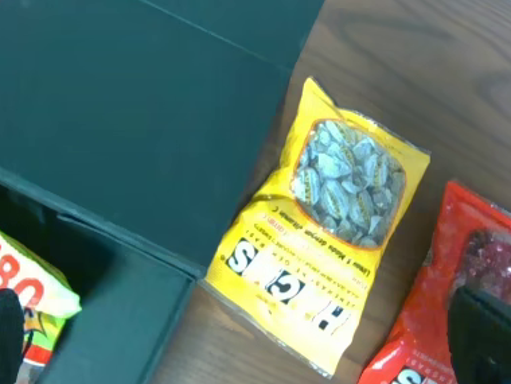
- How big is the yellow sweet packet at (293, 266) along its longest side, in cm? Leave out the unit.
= 16.3
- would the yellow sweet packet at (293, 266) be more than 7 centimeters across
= yes
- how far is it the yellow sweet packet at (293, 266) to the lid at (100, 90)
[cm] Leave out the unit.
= 16.3
